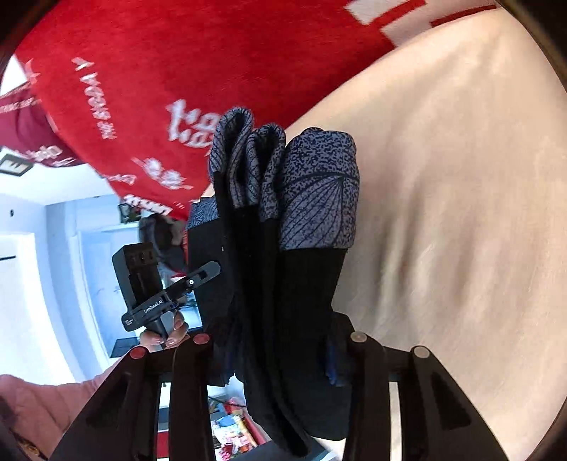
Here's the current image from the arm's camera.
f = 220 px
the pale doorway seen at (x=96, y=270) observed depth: 2.589 metres.
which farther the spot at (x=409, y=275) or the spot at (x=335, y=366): The spot at (x=409, y=275).
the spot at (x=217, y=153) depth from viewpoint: 0.080 metres.
